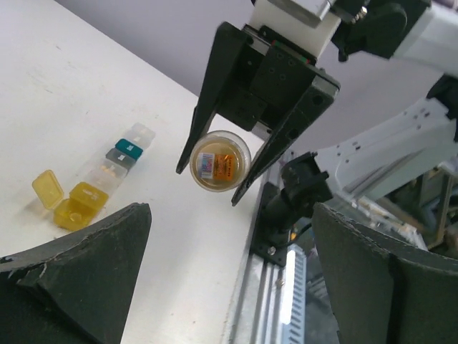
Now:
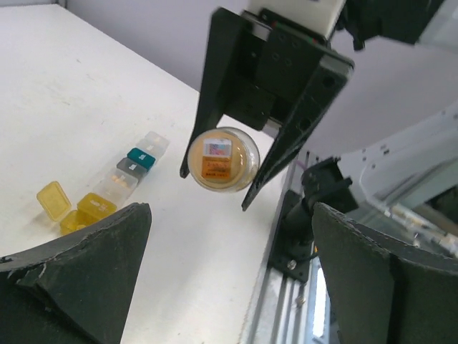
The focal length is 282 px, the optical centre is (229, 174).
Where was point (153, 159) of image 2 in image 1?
[141, 150]
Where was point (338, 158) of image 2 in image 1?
[315, 153]
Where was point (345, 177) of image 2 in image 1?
[322, 171]
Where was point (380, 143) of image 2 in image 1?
[352, 140]
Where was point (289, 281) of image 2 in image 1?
[269, 265]
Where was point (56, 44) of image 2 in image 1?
[33, 28]
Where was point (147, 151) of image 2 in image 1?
[134, 142]
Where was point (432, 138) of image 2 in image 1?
[397, 137]
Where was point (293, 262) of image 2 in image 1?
[272, 248]
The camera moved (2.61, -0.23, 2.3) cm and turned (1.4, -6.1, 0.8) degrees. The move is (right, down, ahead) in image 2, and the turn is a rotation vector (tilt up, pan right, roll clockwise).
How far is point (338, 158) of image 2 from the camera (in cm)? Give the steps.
Same point in image 1: (315, 153)
Lens distortion: small
With the camera's turn undone = (315, 153) rotated by (-1.4, 6.1, -0.8) degrees = (349, 158)
Shift in x = 349 - 338 = 11 px
Pixels from centre = 349 - 229 = 120 px
Depth = (focal length * move right - pixels from centre * move ahead) / shift = (282 * 2.61 - 120 * 2.3) / 11 = (736.02 - 276) / 11 = 460.02 / 11 = 41.8 cm
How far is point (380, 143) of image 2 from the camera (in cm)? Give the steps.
Same point in image 1: (352, 140)
Lens distortion: small
With the camera's turn undone = (352, 140) rotated by (-1.4, 6.1, -0.8) degrees = (389, 143)
Shift in x = 389 - 380 = 9 px, too small to triangulate
Estimated depth ~ 40.3 cm
